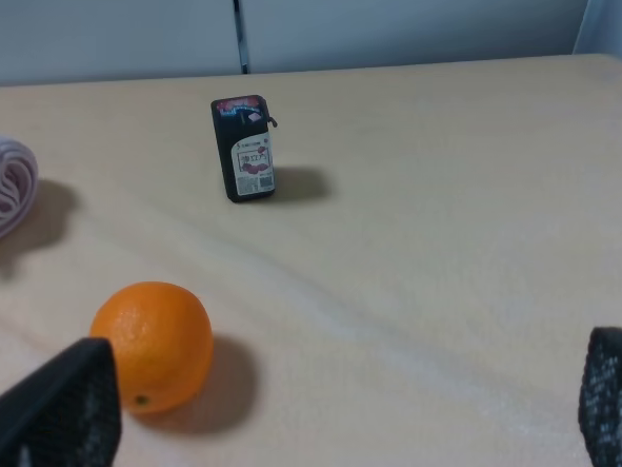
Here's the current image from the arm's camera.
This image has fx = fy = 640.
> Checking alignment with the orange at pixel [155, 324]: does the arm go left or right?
Left
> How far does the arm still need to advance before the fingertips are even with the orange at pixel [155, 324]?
217 mm
